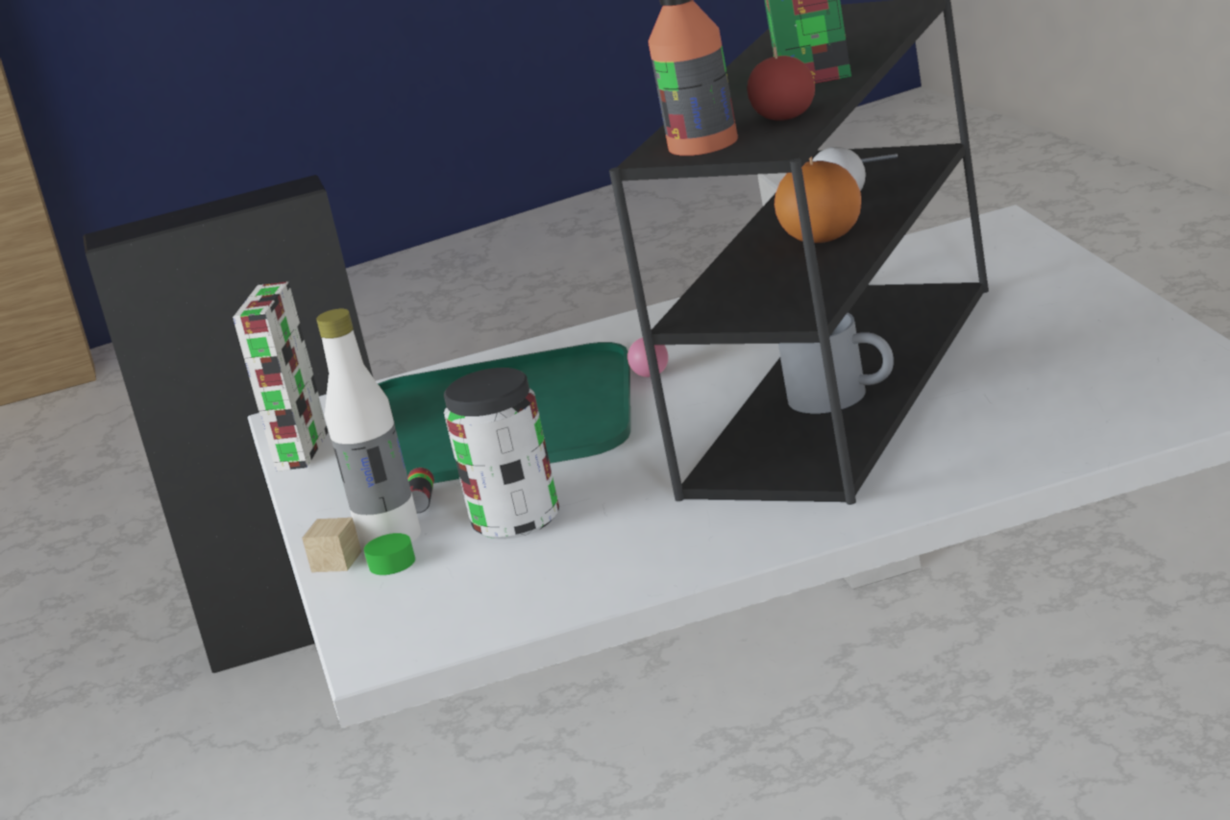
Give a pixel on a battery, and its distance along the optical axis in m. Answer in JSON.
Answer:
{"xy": [421, 488], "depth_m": 2.170}

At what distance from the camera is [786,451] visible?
2120 mm

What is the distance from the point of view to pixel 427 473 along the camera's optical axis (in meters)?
2.20

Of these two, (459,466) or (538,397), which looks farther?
(538,397)

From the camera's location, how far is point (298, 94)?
5.54 meters

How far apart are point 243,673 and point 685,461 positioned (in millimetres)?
1872

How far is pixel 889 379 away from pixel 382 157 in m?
3.61

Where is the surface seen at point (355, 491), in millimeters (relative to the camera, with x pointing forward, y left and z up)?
(2091, 242, -76)

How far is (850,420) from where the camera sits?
215.8 cm

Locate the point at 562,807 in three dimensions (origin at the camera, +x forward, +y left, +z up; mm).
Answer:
(3293, 77, -584)

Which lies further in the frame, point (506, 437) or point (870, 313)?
point (870, 313)

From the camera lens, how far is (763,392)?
225.7cm

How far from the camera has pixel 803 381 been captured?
7.142ft

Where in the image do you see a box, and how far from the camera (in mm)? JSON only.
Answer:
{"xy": [281, 375], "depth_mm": 2286}

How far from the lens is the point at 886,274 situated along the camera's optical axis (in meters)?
2.52

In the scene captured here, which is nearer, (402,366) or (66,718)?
(66,718)

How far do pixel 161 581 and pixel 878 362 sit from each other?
230.8 centimetres

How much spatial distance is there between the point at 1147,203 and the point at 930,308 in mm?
2869

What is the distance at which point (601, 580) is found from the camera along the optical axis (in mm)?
1979
